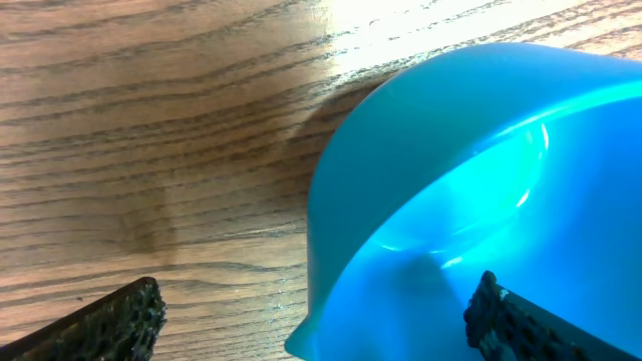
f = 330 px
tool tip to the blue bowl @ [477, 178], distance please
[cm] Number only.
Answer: 6.4
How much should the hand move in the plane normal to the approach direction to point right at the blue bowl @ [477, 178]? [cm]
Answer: right by 5.2; up by 2.5
